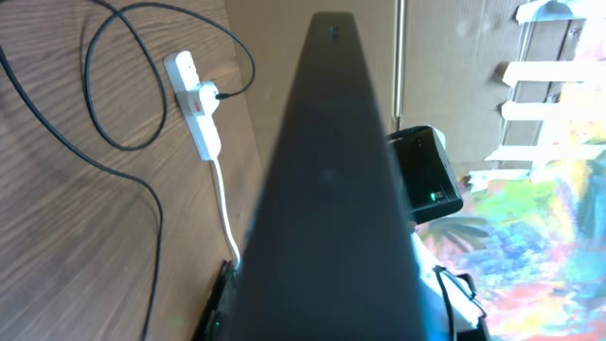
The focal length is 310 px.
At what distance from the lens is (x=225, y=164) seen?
0.73m

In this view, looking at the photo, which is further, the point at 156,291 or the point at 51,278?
the point at 156,291

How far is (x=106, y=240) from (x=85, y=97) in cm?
16.9

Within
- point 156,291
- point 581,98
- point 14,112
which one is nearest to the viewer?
point 14,112

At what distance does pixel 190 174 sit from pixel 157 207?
0.11m

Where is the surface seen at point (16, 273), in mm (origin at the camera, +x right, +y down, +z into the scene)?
(-252, 89, 267)

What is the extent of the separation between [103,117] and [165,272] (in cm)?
24.7

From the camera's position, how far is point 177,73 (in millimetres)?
512

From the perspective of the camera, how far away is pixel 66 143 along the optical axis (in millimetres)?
297

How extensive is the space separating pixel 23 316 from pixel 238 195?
1.761ft

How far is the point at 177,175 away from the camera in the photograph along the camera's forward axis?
524mm

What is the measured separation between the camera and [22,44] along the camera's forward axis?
28.3cm

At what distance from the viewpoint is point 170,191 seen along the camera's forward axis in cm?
50.3

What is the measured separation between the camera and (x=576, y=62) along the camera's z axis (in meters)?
0.78

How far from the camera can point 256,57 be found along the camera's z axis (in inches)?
33.42

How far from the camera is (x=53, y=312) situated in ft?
0.98

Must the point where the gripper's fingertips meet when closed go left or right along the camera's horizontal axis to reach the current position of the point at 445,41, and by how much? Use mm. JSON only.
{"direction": "right", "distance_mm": 364}

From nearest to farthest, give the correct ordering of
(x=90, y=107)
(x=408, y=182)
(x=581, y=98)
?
(x=408, y=182) < (x=90, y=107) < (x=581, y=98)

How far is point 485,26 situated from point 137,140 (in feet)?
2.70

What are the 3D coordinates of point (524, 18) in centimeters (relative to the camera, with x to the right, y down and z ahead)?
(53.7, -37.3, 74.2)

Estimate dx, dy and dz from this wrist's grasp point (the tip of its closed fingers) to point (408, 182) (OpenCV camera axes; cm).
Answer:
(7.5, -2.6, 12.1)

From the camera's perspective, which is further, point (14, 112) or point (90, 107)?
point (90, 107)

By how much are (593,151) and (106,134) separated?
4.028ft

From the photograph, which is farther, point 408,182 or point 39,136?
point 39,136

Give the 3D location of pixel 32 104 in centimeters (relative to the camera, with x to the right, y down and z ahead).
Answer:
(-25.0, -6.1, 28.1)

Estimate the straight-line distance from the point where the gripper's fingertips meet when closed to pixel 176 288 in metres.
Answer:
0.48

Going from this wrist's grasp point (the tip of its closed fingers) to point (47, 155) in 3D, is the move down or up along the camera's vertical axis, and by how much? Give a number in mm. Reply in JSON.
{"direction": "up", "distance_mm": 49}
